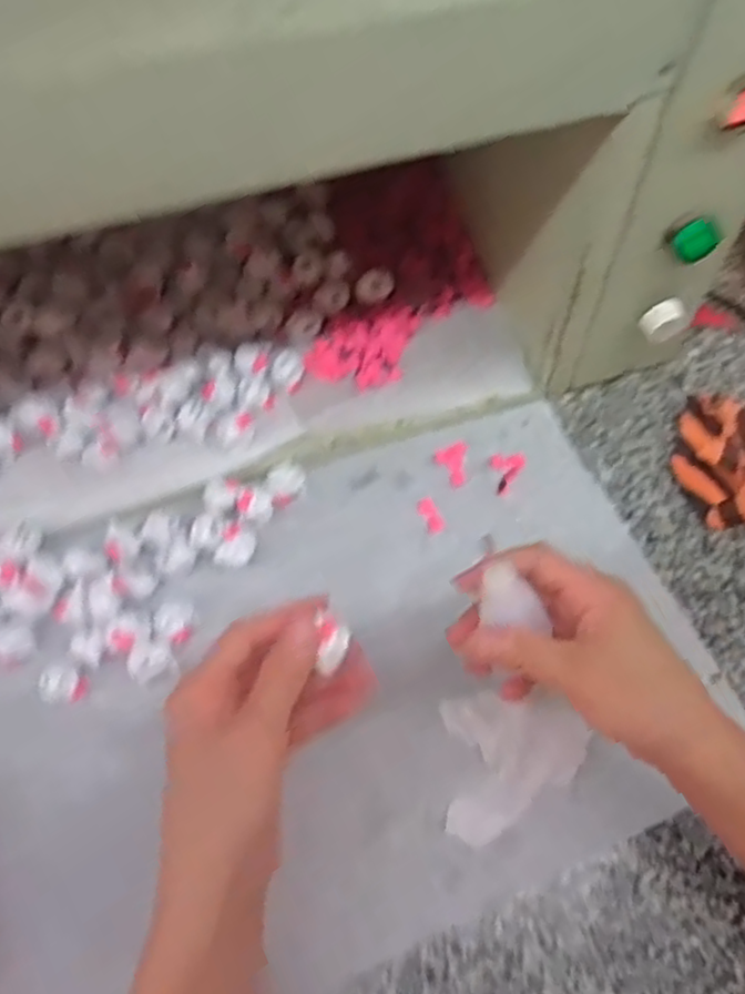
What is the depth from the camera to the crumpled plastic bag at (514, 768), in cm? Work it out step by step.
Edge pixels: (484, 691), (484, 845)
Physical size across the line of sight ≈ 8.7 cm
Size in pixels = 845 - 691 = 154 px
Focal length ≈ 750 px
Distance = focal length * physical size / size in pixels = 750 * 8.7 / 154 = 42.4 cm
